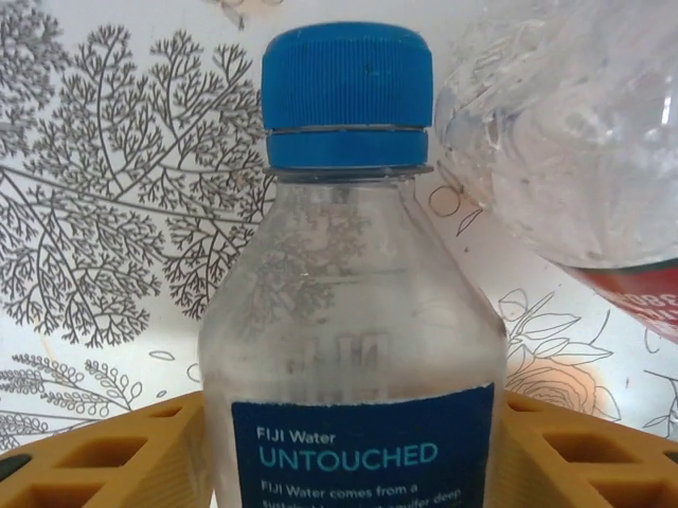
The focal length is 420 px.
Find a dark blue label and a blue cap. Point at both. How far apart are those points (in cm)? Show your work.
Dark blue label: at (413, 454), depth ≈ 6.4 cm
Blue cap: at (333, 76), depth ≈ 6.6 cm
Gap in the image plane ≈ 6.0 cm
Depth gap = 6.6 − 6.4 = 0.2 cm
Distance = √(gap in the image plane² + depth gap²) = √(6.0² + 0.2²) = 6.0 cm
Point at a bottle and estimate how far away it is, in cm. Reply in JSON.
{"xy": [354, 351], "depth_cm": 6.3}
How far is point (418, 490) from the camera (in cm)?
6.5
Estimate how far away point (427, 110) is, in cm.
7.4
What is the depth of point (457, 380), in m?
0.07
